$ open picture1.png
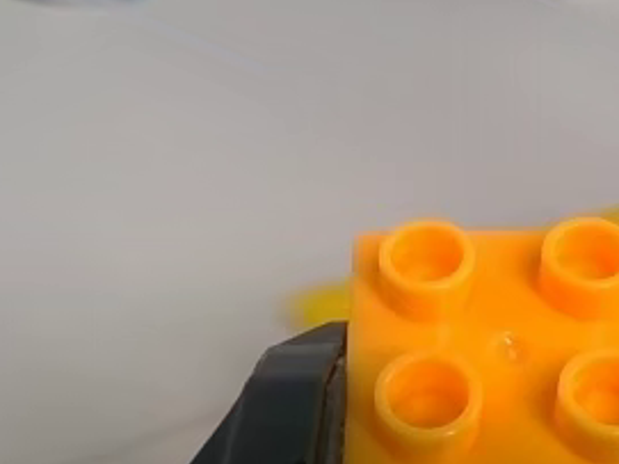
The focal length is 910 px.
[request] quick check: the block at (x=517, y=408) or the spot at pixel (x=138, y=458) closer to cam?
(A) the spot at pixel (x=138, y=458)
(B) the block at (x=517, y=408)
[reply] (B) the block at (x=517, y=408)
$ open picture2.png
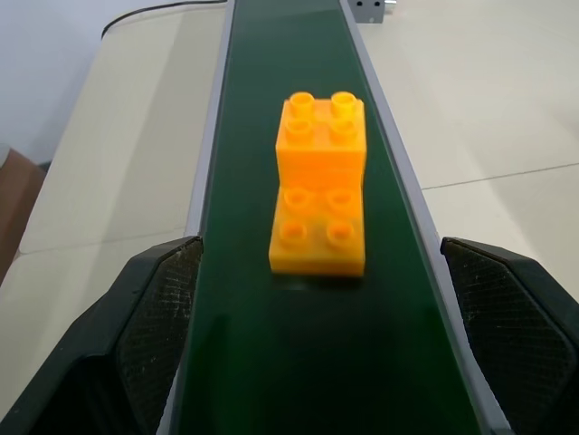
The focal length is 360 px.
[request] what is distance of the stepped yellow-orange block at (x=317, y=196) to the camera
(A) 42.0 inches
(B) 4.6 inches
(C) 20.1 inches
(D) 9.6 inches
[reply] (B) 4.6 inches
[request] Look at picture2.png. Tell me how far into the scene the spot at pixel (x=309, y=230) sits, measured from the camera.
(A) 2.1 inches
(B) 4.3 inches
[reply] (B) 4.3 inches
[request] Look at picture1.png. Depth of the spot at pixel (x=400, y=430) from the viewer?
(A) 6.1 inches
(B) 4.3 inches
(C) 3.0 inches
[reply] (C) 3.0 inches
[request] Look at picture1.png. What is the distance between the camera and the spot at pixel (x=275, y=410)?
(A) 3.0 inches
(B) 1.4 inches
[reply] (A) 3.0 inches
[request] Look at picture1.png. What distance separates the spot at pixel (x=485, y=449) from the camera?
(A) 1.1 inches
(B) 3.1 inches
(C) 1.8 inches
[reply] (B) 3.1 inches
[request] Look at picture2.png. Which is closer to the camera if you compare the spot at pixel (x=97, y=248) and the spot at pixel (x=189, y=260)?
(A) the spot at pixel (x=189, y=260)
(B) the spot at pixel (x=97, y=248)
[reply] (A) the spot at pixel (x=189, y=260)
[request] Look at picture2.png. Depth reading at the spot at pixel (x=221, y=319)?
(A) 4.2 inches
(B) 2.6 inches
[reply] (A) 4.2 inches
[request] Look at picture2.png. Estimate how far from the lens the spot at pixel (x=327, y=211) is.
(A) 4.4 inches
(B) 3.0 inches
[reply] (A) 4.4 inches
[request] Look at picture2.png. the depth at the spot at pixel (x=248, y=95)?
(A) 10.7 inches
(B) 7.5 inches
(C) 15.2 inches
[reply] (B) 7.5 inches
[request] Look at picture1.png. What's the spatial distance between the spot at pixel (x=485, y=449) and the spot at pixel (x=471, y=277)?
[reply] 0.7 inches.
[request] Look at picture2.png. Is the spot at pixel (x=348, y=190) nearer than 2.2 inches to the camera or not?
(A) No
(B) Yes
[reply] (A) No
